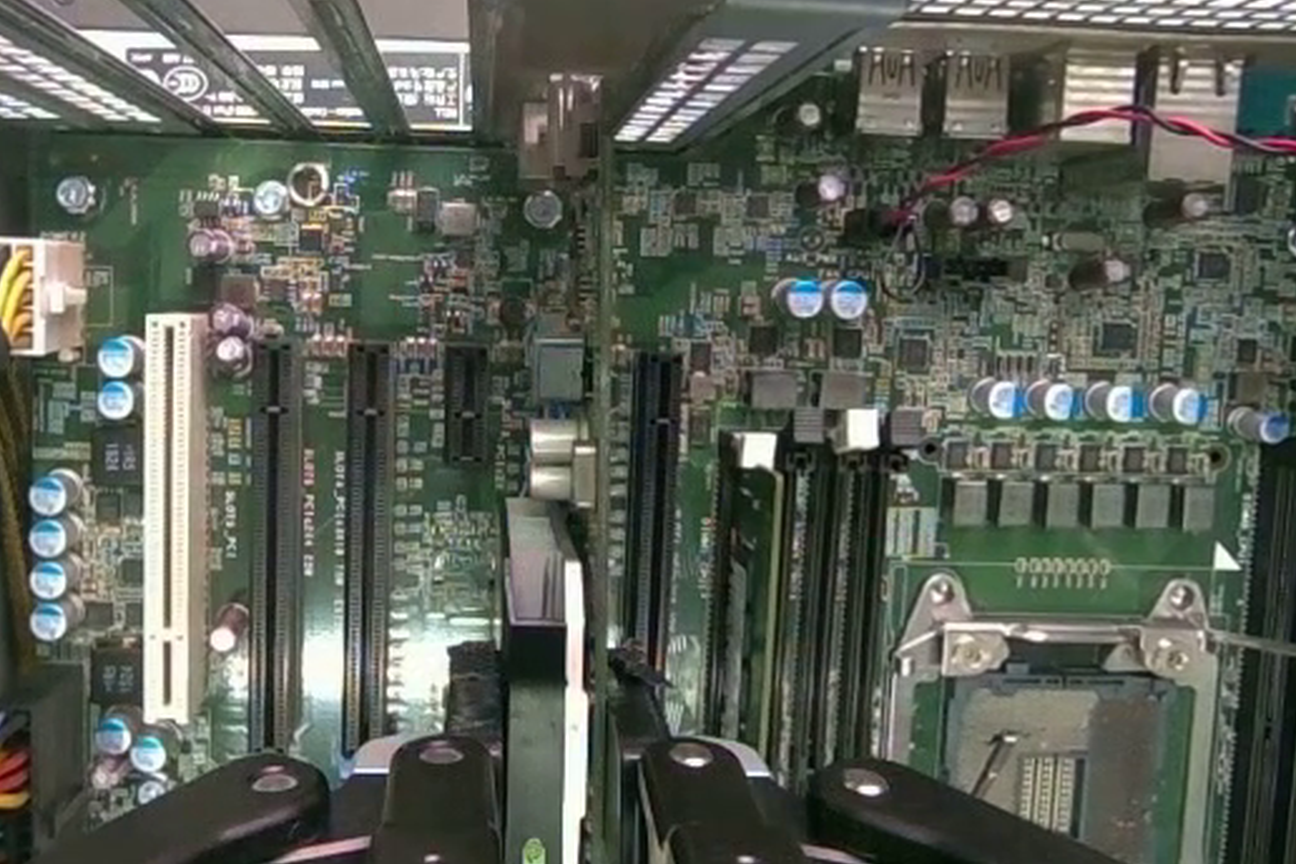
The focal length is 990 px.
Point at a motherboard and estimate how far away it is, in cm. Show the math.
Position in the image: (915, 496)
Edges: (37, 417), (1257, 500)
Span in the image = sqrt((1257 - 37)**2 + (500 - 417)**2) = 1223 px
Real span ~ 27.3 cm
Distance = focal length * real span / span in the image = 990 * 27.3 / 1223 = 22.1 cm
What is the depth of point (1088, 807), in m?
0.23
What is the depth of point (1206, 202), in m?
0.20
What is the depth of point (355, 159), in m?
0.21
